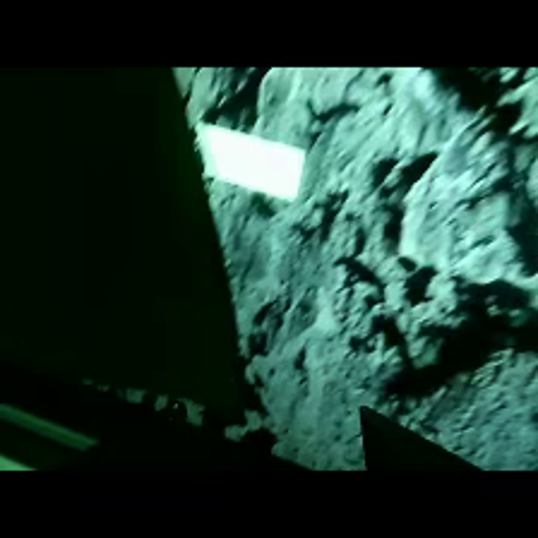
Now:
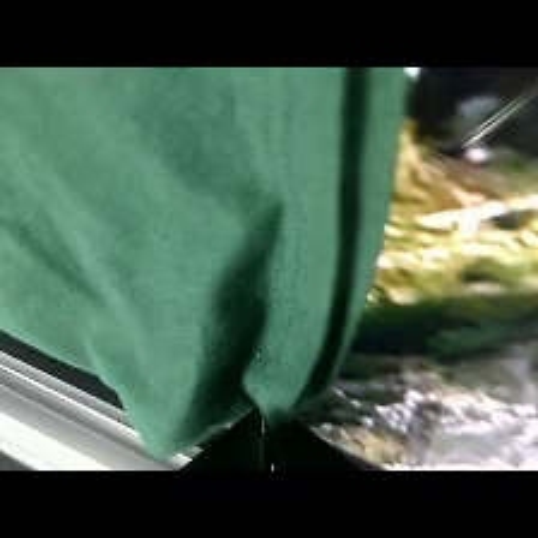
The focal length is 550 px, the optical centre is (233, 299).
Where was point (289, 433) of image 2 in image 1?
on the gripper
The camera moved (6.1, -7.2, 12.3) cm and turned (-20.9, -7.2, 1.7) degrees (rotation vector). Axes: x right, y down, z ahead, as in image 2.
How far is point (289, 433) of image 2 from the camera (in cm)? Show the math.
Match in image 1: it moves with the camera, so can't triangulate
Depth by eye ≈ 16.1 cm
